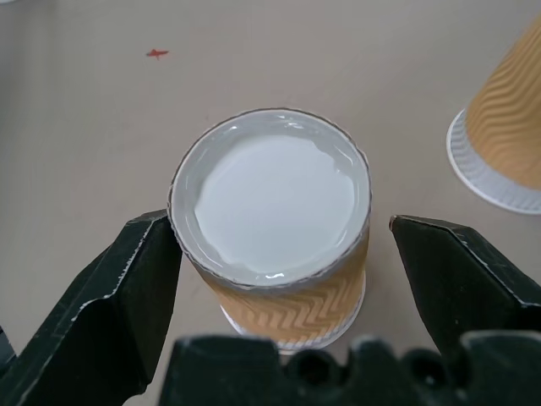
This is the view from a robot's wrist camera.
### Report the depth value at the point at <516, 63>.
I'd estimate 0.138 meters.

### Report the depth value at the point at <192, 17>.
I'd estimate 0.261 meters.

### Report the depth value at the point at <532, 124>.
I'd estimate 0.135 meters.

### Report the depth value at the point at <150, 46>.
I'd estimate 0.251 meters.

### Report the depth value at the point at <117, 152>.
I'd estimate 0.207 meters.

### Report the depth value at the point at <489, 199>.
I'd estimate 0.165 meters.

